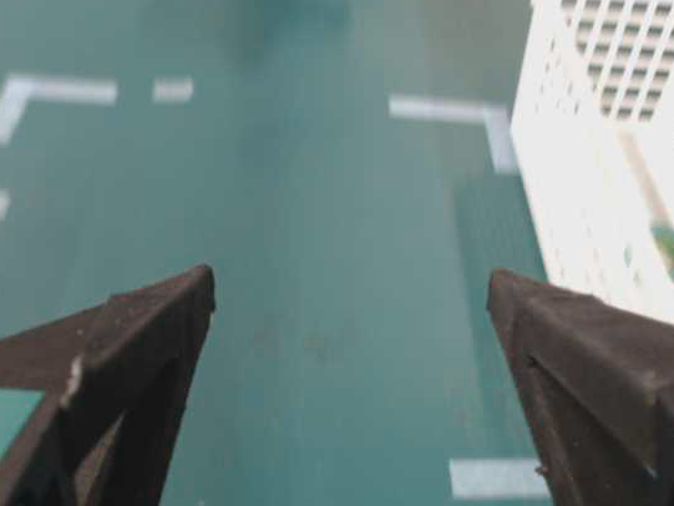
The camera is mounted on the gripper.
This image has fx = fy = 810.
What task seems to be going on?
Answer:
Unclear; perhaps moving items near a container.
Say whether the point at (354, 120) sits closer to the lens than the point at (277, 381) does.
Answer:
nope
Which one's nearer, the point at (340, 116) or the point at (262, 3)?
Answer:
point at (340, 116)
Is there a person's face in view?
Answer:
No, there isn't.
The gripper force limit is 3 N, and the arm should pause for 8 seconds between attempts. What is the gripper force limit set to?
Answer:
3 N
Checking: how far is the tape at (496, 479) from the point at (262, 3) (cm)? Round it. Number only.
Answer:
45
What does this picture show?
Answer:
Two dark gripper fingers are held open above a green surface with pale strips marked on it, beside a white container with a grid of holes.
